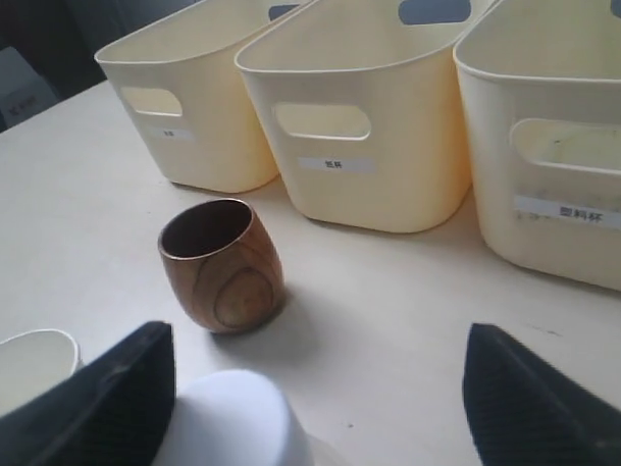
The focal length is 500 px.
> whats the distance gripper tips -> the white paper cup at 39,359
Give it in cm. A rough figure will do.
23
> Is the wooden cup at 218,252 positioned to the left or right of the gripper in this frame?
left
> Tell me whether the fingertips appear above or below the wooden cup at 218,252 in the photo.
below
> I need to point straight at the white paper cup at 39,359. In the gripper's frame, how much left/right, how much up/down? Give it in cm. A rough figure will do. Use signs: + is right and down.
(-15, 10)
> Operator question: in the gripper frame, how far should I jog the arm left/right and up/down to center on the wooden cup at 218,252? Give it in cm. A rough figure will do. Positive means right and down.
(-6, 5)
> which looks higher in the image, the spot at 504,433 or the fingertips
the fingertips
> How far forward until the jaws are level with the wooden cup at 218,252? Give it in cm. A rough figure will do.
18
